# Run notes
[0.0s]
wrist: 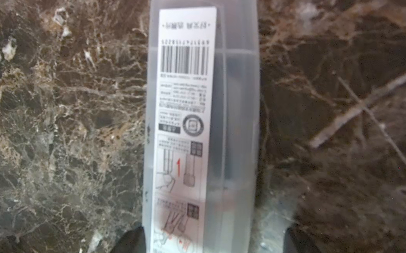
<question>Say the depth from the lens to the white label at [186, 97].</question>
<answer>The depth is 9.5 cm.</answer>
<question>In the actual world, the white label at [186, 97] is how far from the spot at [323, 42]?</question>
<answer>~5.2 cm</answer>
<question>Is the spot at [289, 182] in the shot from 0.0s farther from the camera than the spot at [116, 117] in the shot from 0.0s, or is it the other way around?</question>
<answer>The spot at [116, 117] in the shot from 0.0s, I'd say.</answer>
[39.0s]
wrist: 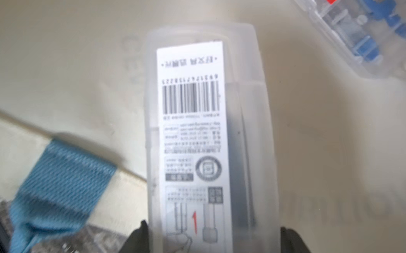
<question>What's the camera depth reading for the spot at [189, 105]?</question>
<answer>It's 8.8 cm away.</answer>
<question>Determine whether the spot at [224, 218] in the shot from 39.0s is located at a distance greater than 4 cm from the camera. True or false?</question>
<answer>True</answer>
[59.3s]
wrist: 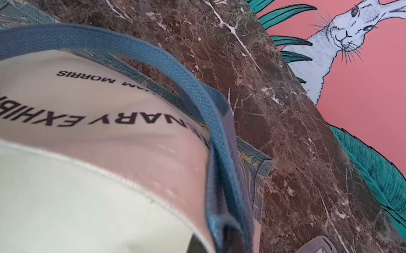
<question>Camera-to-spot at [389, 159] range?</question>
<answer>That's 47.0 cm.</answer>
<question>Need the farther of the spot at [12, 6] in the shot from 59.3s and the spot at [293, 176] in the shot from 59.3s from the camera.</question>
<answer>The spot at [293, 176] in the shot from 59.3s is farther.</answer>
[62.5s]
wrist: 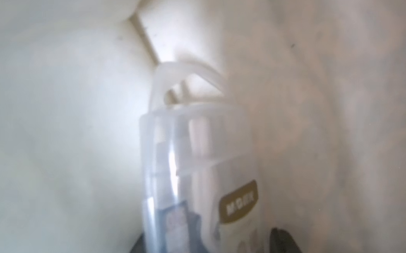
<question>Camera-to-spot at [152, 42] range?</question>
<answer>It's about 9.9 cm away.</answer>
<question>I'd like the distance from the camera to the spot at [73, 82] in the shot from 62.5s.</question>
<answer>Around 9.3 cm.</answer>
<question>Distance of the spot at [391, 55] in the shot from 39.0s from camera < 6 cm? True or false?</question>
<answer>False</answer>
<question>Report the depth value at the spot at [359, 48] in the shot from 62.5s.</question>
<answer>Roughly 8.3 cm.</answer>
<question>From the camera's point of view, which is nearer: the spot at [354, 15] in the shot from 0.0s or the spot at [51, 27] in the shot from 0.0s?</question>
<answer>The spot at [354, 15] in the shot from 0.0s is closer.</answer>
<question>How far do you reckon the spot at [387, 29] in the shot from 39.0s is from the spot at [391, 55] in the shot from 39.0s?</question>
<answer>About 1.4 cm.</answer>
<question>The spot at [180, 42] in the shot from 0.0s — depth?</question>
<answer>9.4 cm from the camera.</answer>
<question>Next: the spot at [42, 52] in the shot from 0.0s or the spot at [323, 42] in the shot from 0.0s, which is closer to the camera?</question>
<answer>Going with the spot at [323, 42] in the shot from 0.0s.</answer>
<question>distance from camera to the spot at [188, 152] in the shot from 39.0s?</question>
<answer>8.8 cm, roughly.</answer>
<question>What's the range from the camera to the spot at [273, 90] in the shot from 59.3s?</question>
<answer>Maybe 50.4 cm.</answer>
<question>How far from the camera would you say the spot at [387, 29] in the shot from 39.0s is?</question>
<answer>Around 13.1 cm.</answer>
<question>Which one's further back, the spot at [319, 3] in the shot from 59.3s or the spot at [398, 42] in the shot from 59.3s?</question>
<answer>It would be the spot at [319, 3] in the shot from 59.3s.</answer>
